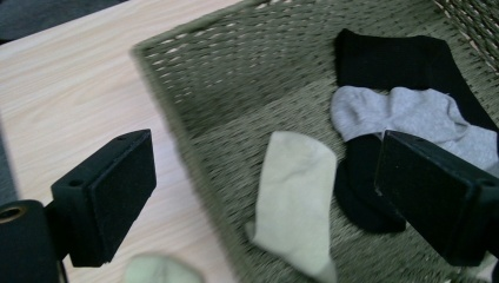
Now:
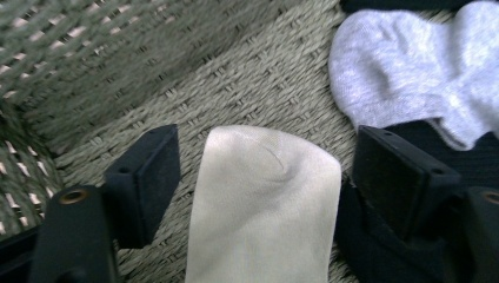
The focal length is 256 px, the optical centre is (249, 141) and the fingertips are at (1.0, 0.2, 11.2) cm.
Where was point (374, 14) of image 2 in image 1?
[352, 88]
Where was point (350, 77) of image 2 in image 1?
[340, 114]
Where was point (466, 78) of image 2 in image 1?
[393, 118]
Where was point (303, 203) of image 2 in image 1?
[317, 173]
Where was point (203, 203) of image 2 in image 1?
[267, 167]
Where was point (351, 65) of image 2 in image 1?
[341, 108]
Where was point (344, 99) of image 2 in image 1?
[337, 124]
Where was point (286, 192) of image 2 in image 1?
[309, 166]
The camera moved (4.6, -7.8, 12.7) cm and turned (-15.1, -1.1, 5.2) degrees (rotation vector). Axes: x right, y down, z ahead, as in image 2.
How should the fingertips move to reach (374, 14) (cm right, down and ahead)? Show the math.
Same point in image 1: (352, 88)
Lens distortion: small, but the point shifts too little to triangulate reliably
Depth by eye ≈ 13.3 cm
Right of the camera = (x - centre x) · depth / focal length = (374 - 249) · 13.3 / 256 = 6.5 cm
Down from the camera = (y - centre y) · depth / focal length = (14 - 141) · 13.3 / 256 = -6.6 cm
From the fingertips = (right, down, depth) - fingertips = (6.5, -6.6, 13.3) - (1.0, 0.2, 11.2) = (5.5, -6.8, 2.1) cm
Would the fingertips close on that exact spot? no
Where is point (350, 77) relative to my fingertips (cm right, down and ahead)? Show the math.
Same point in image 1: (340, 114)
Lens distortion: small
Corrected for the turn = (340, 114) rotated by (15.1, 1.1, -5.2) degrees = (346, 32)
Shift in y = 32 - 77 = -45 px
Pixels from centre = 32 - 141 = -109 px
Depth = (focal length · move down - pixels from centre · move ahead) / shift = (256 · (-7.8) - (-109) · 12.7) / (-45) = (-1996.8 - (-1384.3)) / (-45) = -612.5 / (-45) = 13.6 cm
Right of the camera = (x - centre x) · depth / focal length = (350 - 249) · 13.6 / 256 = 5.4 cm
Down from the camera = (y - centre y) · depth / focal length = (77 - 141) · 13.6 / 256 = -3.4 cm
From the fingertips = (right, down, depth) - fingertips = (5.4, -3.4, 13.6) - (1.0, 0.2, 11.2) = (4.4, -3.6, 2.4) cm
Would the fingertips close on that exact spot? no
